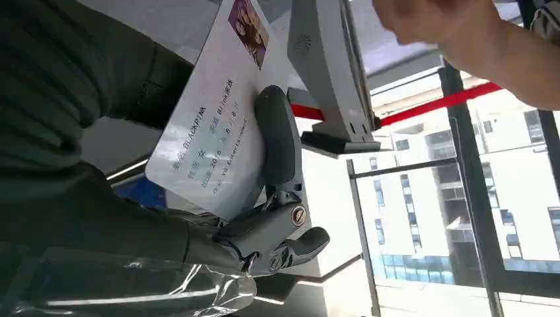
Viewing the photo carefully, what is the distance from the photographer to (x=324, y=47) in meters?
1.19

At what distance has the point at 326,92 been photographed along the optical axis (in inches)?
46.20

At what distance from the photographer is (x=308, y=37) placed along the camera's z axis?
122.8cm

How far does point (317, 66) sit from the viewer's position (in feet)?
3.92

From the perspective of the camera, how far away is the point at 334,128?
1.16m

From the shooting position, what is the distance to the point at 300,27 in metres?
1.25

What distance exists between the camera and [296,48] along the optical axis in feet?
4.17
